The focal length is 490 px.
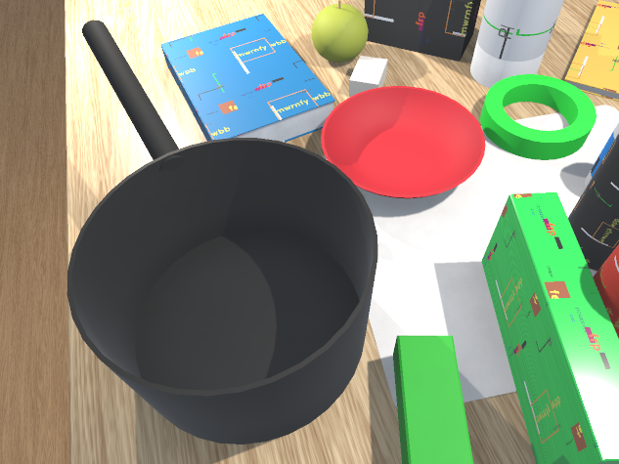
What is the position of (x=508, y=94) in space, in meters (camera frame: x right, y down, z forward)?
(0.220, -0.152, 0.544)

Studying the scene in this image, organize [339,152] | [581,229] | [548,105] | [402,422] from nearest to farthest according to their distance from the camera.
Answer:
[402,422] → [581,229] → [339,152] → [548,105]

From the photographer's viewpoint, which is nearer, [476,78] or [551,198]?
[551,198]

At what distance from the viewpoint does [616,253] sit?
12.01 inches

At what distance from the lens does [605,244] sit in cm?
39.3

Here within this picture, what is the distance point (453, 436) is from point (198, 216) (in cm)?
26.5

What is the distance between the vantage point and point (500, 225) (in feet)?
1.27

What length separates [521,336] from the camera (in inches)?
13.89

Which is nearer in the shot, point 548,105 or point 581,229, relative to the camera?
point 581,229

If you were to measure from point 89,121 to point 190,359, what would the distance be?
34.0 cm

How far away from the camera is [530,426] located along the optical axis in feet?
1.13

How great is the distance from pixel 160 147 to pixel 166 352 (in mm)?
162

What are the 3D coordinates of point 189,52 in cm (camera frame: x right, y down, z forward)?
(-14.6, -21.8, 59.7)

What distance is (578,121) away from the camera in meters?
0.50

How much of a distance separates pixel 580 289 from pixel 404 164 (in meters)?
0.23

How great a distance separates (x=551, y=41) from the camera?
630mm

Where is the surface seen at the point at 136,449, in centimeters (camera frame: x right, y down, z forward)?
(-12.5, 15.8, 35.6)

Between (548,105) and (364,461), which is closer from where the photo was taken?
(364,461)

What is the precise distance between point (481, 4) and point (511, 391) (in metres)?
0.55

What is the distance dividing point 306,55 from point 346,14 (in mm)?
82

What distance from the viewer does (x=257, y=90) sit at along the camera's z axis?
21.52 inches

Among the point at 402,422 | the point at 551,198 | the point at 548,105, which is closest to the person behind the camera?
the point at 402,422

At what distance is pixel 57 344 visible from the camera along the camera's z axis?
1364 mm
